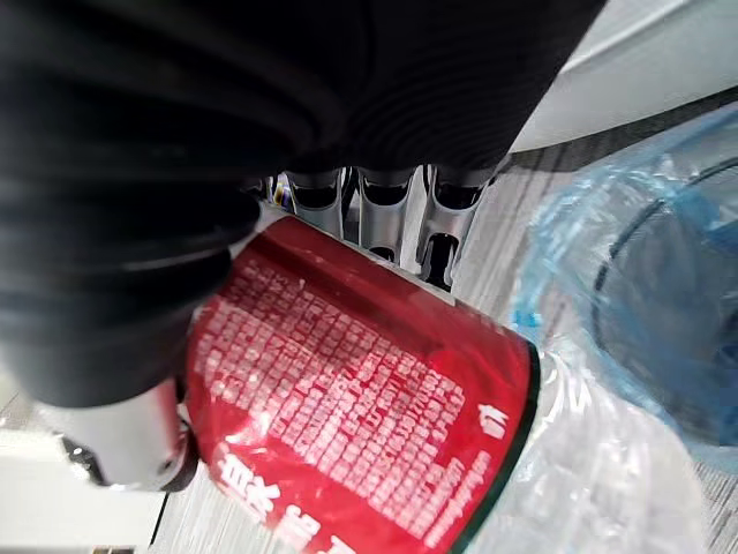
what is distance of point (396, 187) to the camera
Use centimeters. approximately 12.1 cm
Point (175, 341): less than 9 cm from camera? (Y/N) Y
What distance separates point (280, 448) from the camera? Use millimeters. approximately 76 mm
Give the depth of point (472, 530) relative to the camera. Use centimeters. approximately 7.4 cm
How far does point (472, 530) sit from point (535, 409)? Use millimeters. approximately 30 mm
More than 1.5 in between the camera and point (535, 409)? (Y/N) Y
